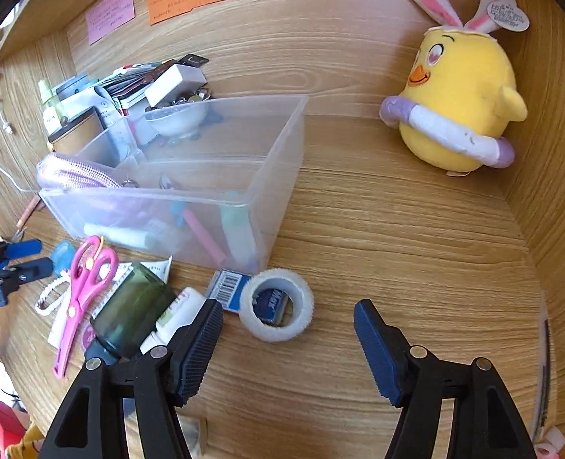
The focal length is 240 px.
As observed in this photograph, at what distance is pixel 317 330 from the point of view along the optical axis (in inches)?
5.24

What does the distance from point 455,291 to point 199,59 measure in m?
0.430

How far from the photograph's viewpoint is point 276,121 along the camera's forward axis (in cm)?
23.0

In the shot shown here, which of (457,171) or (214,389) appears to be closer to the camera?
(214,389)

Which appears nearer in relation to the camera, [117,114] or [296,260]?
[296,260]

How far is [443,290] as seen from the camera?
0.453ft

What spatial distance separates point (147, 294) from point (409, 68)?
0.394m

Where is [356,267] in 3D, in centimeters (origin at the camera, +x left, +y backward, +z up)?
(-5.1, -16.0, -2.6)

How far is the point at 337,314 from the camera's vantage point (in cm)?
13.8

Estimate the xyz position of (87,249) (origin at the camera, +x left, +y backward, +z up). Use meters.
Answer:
(0.183, -0.172, -0.015)

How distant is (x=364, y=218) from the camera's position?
0.191 metres

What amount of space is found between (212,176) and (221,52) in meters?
0.227

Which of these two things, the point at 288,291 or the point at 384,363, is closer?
the point at 384,363

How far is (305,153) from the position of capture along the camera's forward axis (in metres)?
0.266

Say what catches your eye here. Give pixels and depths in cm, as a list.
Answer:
- yellow chick plush (459, 98): 14.7 cm
- blue barcoded packet (229, 289): 15.0 cm
- white tape roll (278, 310): 13.7 cm
- green bottle (134, 313): 11.2 cm

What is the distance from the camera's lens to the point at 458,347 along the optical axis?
0.358ft

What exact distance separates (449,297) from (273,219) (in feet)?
0.446

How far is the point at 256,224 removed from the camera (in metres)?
0.126
